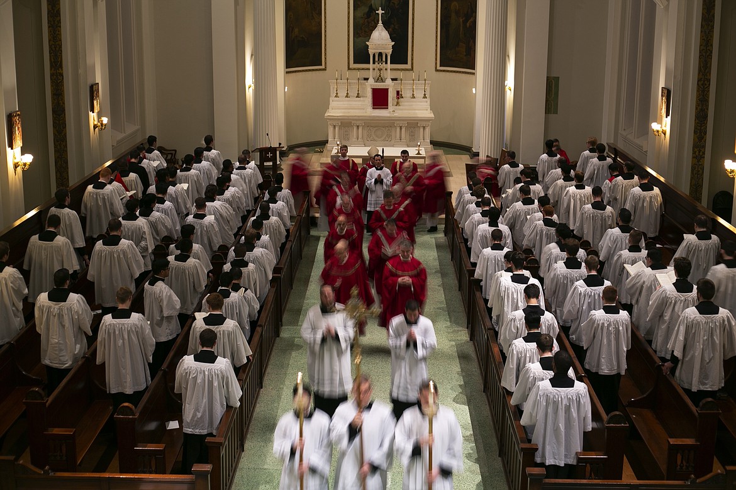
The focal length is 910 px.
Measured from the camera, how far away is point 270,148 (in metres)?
21.8

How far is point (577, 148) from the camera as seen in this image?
2364 centimetres

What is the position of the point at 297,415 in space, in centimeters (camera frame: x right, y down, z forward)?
(-59, 143, 762)

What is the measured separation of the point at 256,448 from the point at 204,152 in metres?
11.0

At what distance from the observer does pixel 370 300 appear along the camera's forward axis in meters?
12.8

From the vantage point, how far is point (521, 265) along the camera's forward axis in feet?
38.0

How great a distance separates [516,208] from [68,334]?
28.3 feet

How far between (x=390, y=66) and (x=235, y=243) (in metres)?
15.4

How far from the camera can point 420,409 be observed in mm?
7867

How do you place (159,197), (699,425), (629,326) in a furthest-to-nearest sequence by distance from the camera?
1. (159,197)
2. (629,326)
3. (699,425)

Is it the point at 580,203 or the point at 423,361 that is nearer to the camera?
the point at 423,361

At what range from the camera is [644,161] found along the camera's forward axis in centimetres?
2108

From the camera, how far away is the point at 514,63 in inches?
928

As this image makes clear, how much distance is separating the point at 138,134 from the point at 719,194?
13.8 m

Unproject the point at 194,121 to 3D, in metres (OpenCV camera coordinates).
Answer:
(-4.51, -3.23, 23.73)

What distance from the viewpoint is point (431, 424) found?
7316 mm

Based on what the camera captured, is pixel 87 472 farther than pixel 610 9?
No

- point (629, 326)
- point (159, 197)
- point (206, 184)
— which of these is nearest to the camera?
point (629, 326)

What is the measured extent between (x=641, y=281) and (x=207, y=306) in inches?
227

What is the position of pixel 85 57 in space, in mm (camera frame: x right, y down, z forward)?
(-5826, -3862, 18781)

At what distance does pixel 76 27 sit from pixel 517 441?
45.0ft

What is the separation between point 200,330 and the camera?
1032 centimetres
